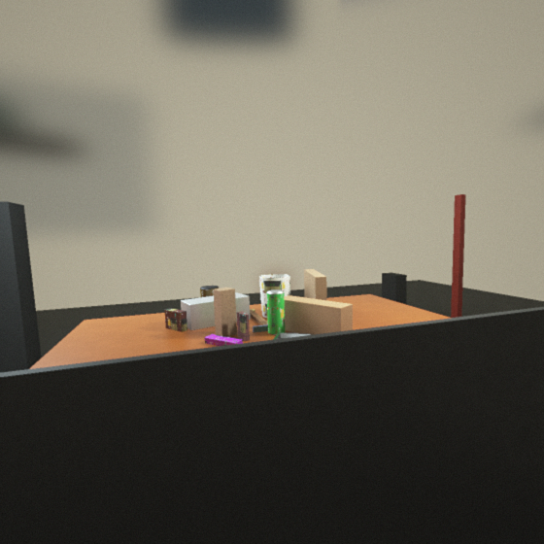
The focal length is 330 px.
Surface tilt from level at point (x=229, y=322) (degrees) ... 90°
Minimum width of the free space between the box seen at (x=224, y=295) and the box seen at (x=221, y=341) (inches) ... 1 inch
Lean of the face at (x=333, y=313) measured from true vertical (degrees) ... 0°
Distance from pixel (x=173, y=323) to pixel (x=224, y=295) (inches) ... 9 inches
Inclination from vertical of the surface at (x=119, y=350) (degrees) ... 90°
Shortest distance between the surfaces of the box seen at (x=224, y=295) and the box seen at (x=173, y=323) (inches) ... 5 inches
